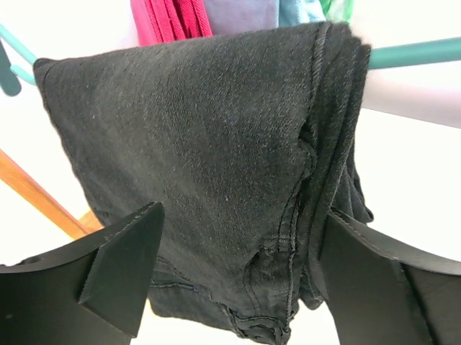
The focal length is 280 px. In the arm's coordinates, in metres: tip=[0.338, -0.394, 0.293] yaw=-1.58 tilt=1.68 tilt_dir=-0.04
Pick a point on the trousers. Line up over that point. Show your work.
Trousers: pixel (209, 144)
Spot straight below the gripper: (235, 209)
Gap right in the image ≈ 0.000 m
Gap up in the image ≈ -0.005 m (as if seen from straight overhead; perspective puts the point's pixel above the landing spot)
Image right, in the arm's axes = (cos(yaw), sin(yaw)) = (cos(-1.58), sin(-1.58)) = (-0.009, -1.000)
Image up, in the arm's axes = (-sin(yaw), cos(yaw)) = (1.000, -0.009)
Move = gap right * image right + gap up * image up = 0.000 * (-0.009, -1.000) + (-0.005) * (1.000, -0.009) = (-0.005, 0.000) m
Goal = tip + move = (0.338, -0.394) + (-0.005, 0.000) = (0.333, -0.394) m
Distance to move = sqrt((-0.005)^2 + 0.000^2) = 0.005 m
Already lined up (within 0.02 m)? 0.005 < 0.02, so yes
